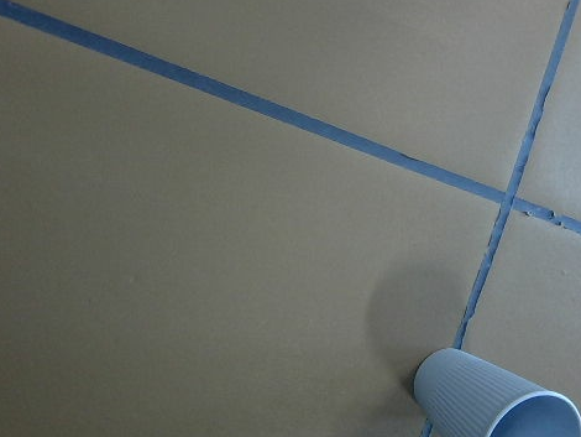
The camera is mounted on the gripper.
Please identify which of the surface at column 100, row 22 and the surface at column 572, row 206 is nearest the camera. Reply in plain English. The surface at column 100, row 22, by the look of it.
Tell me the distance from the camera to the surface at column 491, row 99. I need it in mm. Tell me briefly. 436 millimeters, roughly.
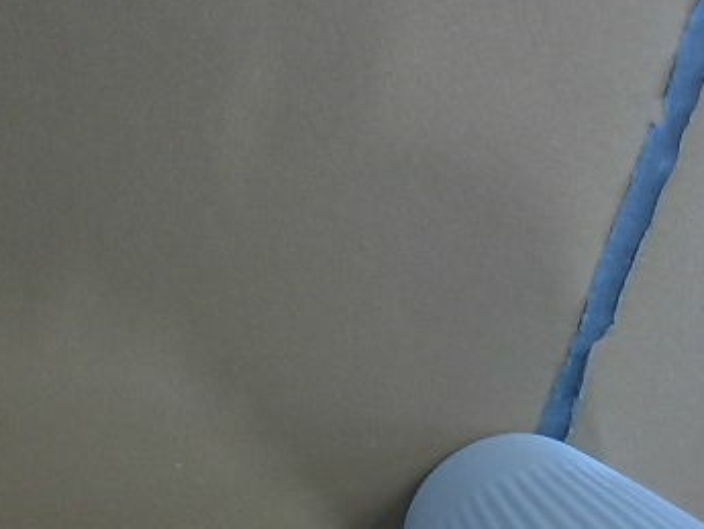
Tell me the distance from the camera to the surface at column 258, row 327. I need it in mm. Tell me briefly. 221 millimeters, roughly.
